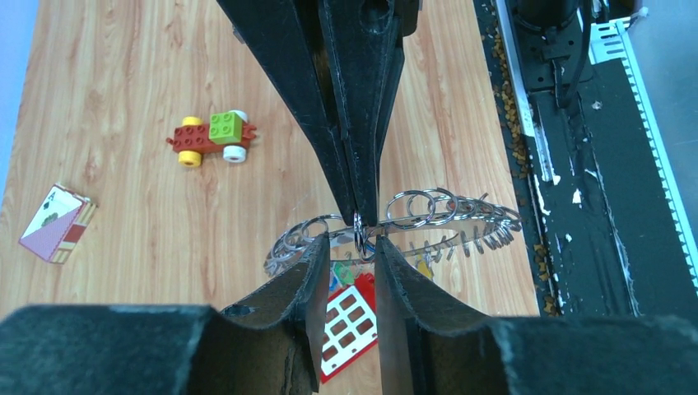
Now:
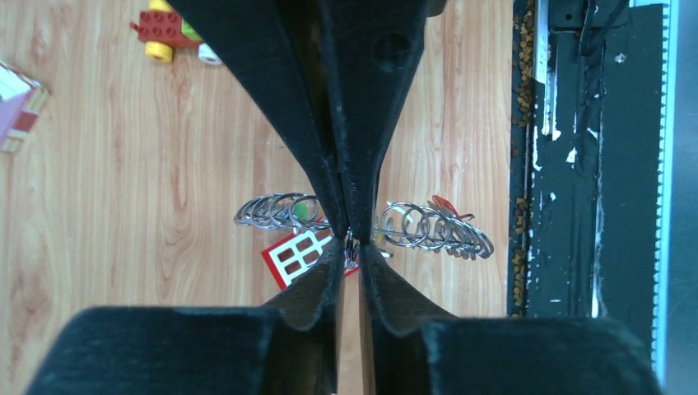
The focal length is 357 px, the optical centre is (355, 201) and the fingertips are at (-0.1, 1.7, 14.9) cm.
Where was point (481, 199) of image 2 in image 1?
[498, 250]
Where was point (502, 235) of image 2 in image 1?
[527, 283]
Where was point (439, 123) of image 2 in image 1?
[444, 184]
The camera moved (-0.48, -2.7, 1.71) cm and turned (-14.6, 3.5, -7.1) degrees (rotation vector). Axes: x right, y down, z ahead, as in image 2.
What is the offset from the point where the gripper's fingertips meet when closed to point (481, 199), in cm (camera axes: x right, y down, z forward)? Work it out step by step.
Same point in image 1: (498, 250)
Lens distortion: small
Without the rotation = (498, 250) rotated by (14.6, -3.5, 7.1) degrees = (471, 174)
Disparity in y = 174 - 199 = -25 px
Pixels from centre = 174 - 201 = -27 px
Depth = (focal length * move down - pixels from centre * move ahead) / disparity = (357 * (-2.7) - (-27) * 1.71) / (-25) = (-963.9 - (-46.17)) / (-25) = -917.73 / (-25) = 36.7 cm
Right of the camera = (x - centre x) * depth / focal length = (481 - 355) * 36.7 / 357 = 13.0 cm
Down from the camera = (y - centre y) * depth / focal length = (199 - 201) * 36.7 / 357 = -0.2 cm
From the fingertips = (right, down, depth) - fingertips = (13.0, -0.2, 36.7) - (-0.1, 1.7, 14.9) = (13.1, -1.9, 21.8) cm
Between the fingers? no
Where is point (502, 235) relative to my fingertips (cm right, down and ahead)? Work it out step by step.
Same point in image 1: (527, 283)
Lens distortion: small
Without the rotation = (527, 283) rotated by (14.6, -3.5, 7.1) degrees = (491, 208)
Disparity in y = 208 - 235 = -27 px
Pixels from centre = 208 - 201 = 7 px
Depth = (focal length * move down - pixels from centre * move ahead) / disparity = (357 * (-2.7) - 7 * 1.71) / (-27) = (-963.9 - 11.97) / (-27) = -975.87 / (-27) = 36.1 cm
Right of the camera = (x - centre x) * depth / focal length = (502 - 355) * 36.1 / 357 = 14.9 cm
Down from the camera = (y - centre y) * depth / focal length = (235 - 201) * 36.1 / 357 = 3.4 cm
From the fingertips = (right, down, depth) - fingertips = (14.9, 3.4, 36.1) - (-0.1, 1.7, 14.9) = (15.0, 1.7, 21.2) cm
Between the fingers? no
